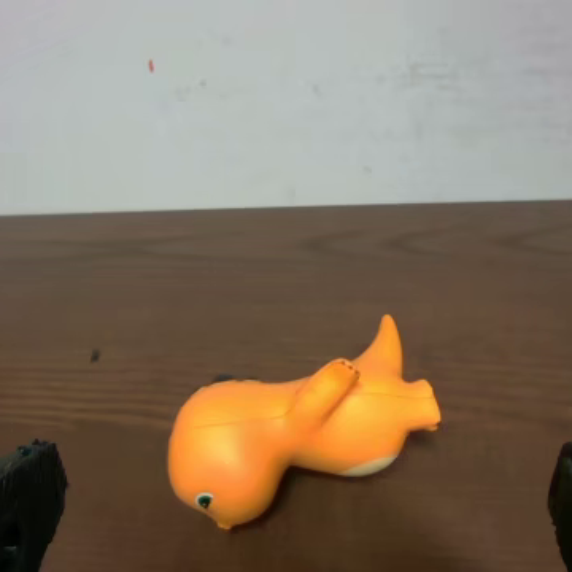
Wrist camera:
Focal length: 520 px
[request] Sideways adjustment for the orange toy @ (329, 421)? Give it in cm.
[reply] 1.5 centimeters to the right
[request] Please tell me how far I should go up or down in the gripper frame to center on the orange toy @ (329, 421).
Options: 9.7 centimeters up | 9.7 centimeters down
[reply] 9.7 centimeters down
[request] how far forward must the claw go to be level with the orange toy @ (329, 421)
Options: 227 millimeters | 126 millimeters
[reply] 126 millimeters
